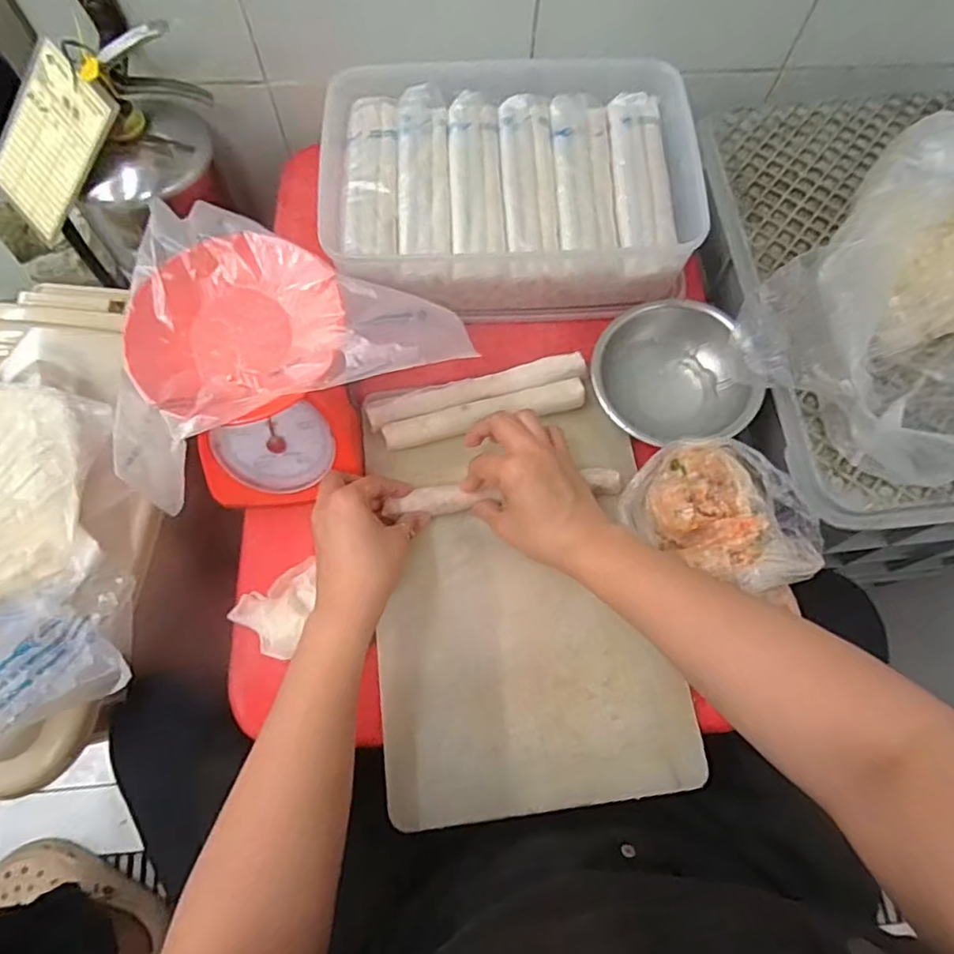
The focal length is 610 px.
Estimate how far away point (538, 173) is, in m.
0.604
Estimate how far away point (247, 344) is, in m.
0.464
